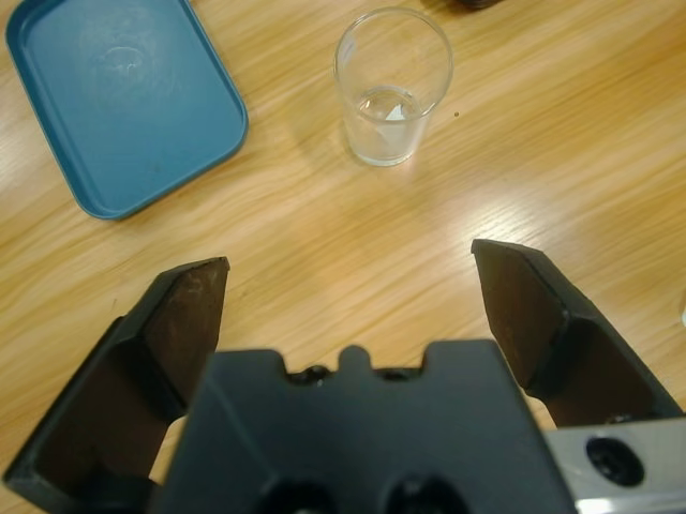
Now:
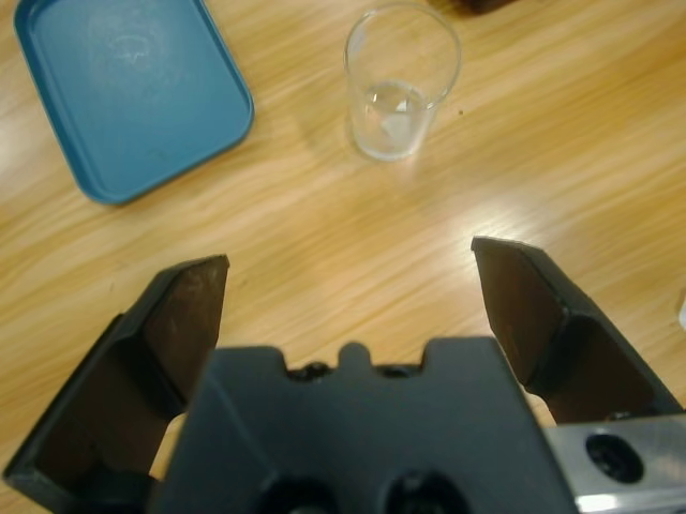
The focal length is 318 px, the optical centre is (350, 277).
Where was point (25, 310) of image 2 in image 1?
[31, 325]
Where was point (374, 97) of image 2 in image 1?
[367, 103]
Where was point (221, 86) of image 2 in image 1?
[214, 96]
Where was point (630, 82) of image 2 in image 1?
[632, 77]
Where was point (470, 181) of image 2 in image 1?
[468, 184]
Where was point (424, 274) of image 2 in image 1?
[424, 280]
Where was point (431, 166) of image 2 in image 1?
[428, 170]
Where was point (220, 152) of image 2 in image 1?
[216, 163]
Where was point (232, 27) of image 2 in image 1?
[222, 34]
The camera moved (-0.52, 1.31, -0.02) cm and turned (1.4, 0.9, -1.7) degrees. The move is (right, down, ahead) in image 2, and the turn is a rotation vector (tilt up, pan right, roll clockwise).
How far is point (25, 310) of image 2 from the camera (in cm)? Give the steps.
Match in image 1: (31, 325)
Lens distortion: too large to triangulate
Depth ≈ 28.7 cm
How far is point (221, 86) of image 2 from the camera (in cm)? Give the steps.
Match in image 1: (214, 96)
Lens distortion: small
Without the rotation = (214, 96) rotated by (-1.4, -0.9, 1.7) degrees = (215, 101)
Shift in y = 101 - 86 = 15 px
Pixels from centre = 101 - 277 = -176 px
Depth = (focal length · move down - pixels from centre · move ahead) / shift = (318 · 1.31 - (-176) · (-0.02)) / 15 = (416.58 - 3.52) / 15 = 413.06 / 15 = 27.5 cm
